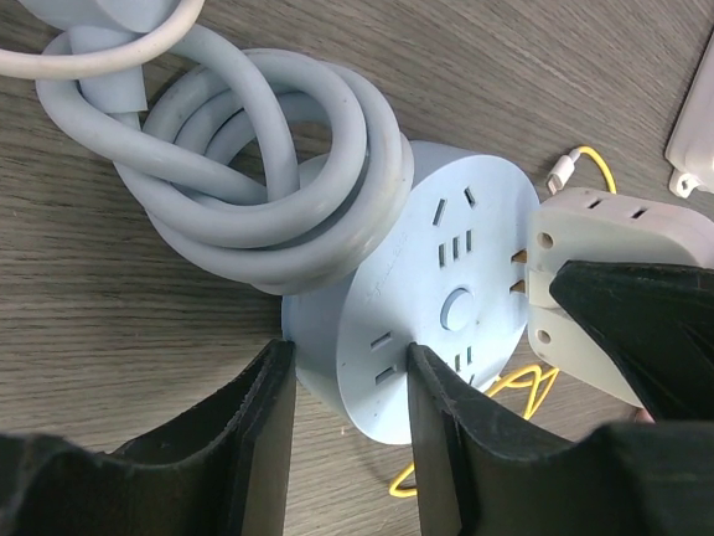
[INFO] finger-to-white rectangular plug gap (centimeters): 7.7
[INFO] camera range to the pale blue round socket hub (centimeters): 15.0
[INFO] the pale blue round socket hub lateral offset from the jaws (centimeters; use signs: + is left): -2.8
